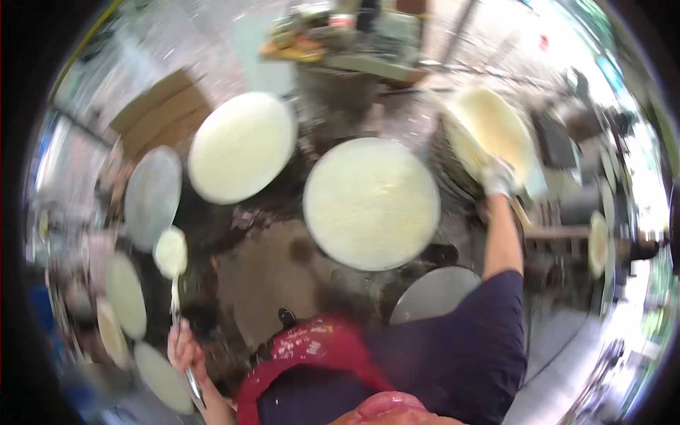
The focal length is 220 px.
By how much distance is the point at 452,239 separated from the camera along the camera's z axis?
142.0 cm

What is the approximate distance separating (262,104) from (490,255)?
2.399 feet

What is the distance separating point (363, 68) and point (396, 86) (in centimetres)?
110.1

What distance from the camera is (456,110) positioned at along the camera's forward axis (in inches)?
24.32

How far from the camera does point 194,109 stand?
117.3cm

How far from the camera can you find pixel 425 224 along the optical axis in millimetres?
610

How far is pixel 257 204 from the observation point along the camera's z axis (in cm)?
96.4

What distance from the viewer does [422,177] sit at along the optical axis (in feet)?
2.073

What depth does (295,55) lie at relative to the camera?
0.546 meters

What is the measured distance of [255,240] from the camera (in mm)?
1226

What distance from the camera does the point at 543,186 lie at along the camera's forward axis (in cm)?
96.1

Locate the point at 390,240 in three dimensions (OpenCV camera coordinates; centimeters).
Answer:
(9.7, 3.9, 58.5)

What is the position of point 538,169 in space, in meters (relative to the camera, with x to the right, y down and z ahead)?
(0.958, -0.295, 0.810)

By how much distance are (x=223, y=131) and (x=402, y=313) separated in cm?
74.0

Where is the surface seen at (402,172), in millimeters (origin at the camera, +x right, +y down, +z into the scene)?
(141, -160, 624)

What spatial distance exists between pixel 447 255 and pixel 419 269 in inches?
8.41
